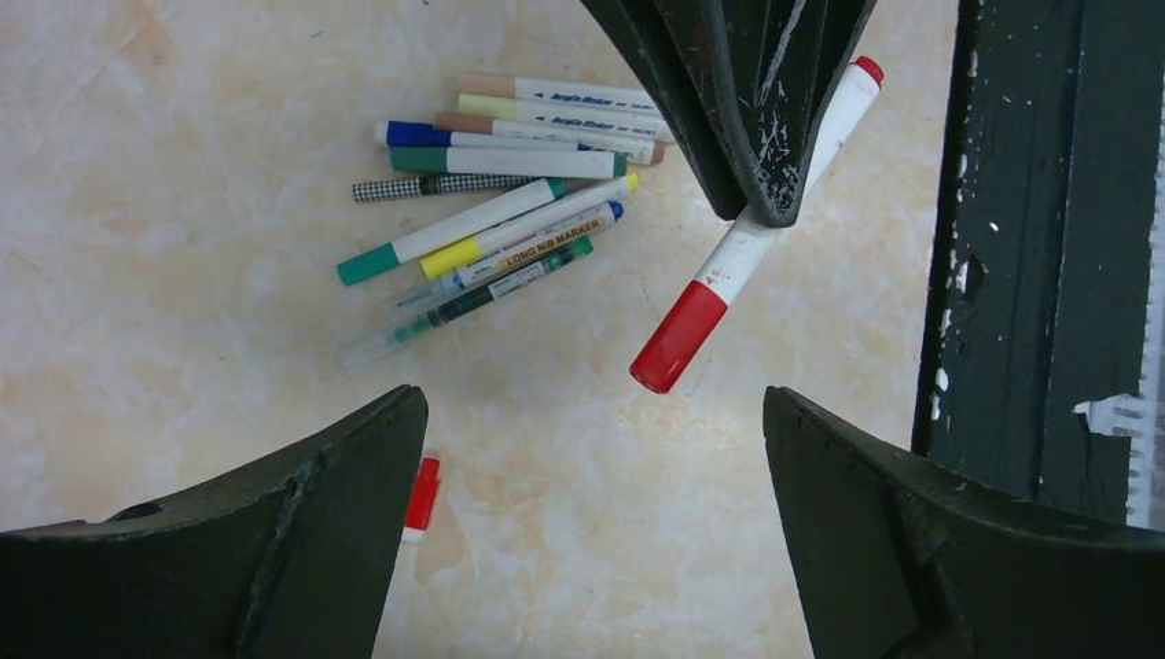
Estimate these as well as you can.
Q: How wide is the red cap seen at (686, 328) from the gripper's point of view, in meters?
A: 0.012 meters
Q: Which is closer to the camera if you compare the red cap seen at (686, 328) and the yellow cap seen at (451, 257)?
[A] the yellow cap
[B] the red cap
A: B
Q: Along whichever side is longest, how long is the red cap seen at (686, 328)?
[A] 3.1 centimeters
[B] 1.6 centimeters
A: A
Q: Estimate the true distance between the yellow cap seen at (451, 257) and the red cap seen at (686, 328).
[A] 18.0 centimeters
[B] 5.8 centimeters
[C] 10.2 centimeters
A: A
